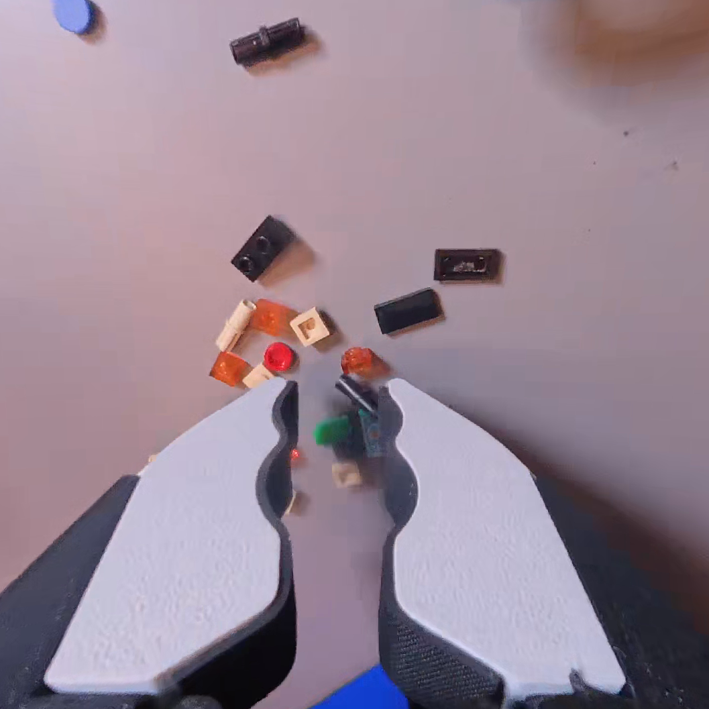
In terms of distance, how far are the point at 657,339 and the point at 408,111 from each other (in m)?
0.090

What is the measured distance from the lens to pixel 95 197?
0.142 metres

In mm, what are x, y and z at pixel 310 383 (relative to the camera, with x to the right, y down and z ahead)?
(-13, 10, 159)

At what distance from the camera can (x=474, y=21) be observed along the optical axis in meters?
0.131

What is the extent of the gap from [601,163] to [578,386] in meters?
0.059

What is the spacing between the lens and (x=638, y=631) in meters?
0.066

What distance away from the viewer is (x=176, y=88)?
134 millimetres

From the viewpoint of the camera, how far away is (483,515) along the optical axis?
0.278 ft

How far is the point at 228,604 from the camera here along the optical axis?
0.067 metres

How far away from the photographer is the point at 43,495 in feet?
0.562

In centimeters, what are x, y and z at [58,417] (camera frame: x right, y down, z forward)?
(-9.1, 2.0, 16.2)

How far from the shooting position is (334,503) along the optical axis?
6.81 inches

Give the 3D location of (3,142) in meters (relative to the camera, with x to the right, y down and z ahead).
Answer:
(-0.086, -0.050, 0.138)

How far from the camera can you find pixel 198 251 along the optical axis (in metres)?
0.146
